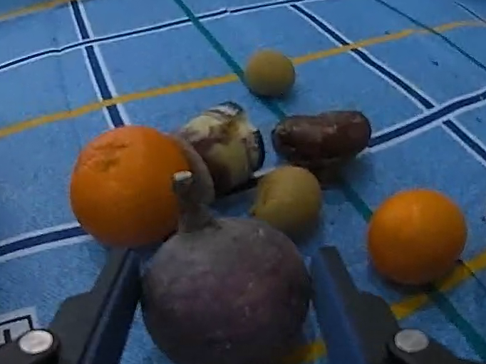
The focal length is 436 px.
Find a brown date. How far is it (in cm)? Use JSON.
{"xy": [322, 135], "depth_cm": 17.3}
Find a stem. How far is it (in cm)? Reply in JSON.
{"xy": [193, 207], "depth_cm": 11.4}
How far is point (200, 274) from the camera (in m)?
0.105
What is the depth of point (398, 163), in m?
0.192
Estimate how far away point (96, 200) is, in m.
0.144
